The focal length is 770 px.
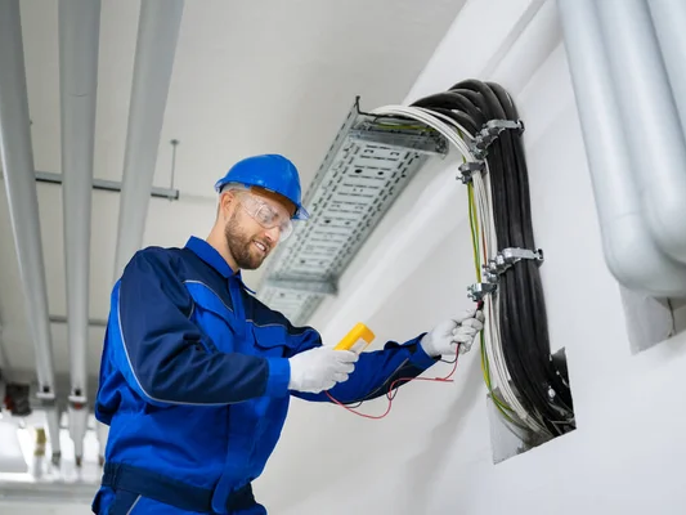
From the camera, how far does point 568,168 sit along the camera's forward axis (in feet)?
4.96

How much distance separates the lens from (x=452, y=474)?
1.82m

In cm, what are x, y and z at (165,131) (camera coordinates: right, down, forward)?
(-59, -42, 260)

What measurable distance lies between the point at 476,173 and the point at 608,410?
659 millimetres

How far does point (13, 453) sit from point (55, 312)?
203 centimetres

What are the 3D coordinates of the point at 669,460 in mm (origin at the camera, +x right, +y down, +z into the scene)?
(464, 288, 1089)

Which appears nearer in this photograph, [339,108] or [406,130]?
[406,130]

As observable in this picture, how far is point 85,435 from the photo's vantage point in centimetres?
516

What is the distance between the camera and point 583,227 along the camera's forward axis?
4.70 ft

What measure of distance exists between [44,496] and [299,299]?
3.47m

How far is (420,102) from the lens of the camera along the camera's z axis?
1998mm

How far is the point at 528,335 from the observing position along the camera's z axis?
1507 mm

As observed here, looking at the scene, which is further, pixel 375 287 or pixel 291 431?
pixel 291 431

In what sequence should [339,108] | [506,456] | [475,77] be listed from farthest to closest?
1. [339,108]
2. [475,77]
3. [506,456]

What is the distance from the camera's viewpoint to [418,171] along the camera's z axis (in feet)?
7.73

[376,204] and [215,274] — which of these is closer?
[215,274]

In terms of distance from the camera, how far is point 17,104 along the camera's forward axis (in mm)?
1983

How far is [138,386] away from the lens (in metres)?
1.38

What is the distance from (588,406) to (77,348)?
8.85 ft

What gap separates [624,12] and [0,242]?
285 cm

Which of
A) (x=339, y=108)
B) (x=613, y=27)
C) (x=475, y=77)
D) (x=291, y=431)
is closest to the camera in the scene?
(x=613, y=27)

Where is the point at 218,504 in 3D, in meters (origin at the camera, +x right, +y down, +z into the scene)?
(-0.23, 0.46, 1.43)

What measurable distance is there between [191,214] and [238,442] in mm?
1722
